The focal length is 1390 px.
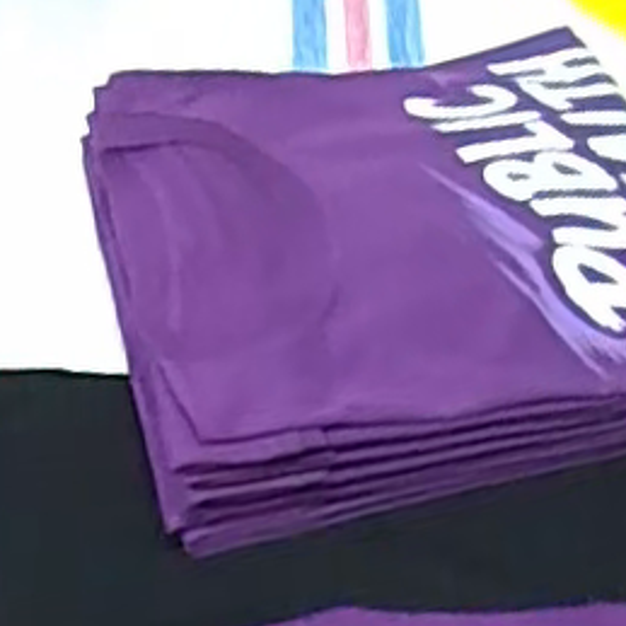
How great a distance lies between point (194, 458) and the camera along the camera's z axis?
25.89 inches

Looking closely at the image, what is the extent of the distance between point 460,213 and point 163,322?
182 millimetres

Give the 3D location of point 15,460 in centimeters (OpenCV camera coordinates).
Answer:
(-15.1, 7.4, 72.5)

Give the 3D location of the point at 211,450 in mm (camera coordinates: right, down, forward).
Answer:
(-47, 64, 659)

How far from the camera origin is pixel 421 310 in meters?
0.724

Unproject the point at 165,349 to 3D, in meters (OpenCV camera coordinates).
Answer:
(-0.072, 0.017, 0.687)

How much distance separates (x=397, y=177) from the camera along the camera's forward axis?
0.796m

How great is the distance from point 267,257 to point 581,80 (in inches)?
9.86

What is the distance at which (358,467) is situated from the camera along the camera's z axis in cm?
69.6

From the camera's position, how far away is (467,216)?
768 mm

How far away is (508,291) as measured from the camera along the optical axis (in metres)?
0.738

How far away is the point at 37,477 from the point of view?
72.1cm

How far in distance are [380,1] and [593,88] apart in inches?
10.27

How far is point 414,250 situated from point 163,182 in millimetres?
142

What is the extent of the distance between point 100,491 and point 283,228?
0.164m

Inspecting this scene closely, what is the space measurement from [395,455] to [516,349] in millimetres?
85

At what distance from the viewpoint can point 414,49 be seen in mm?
1033

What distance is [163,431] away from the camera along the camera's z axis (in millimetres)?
662
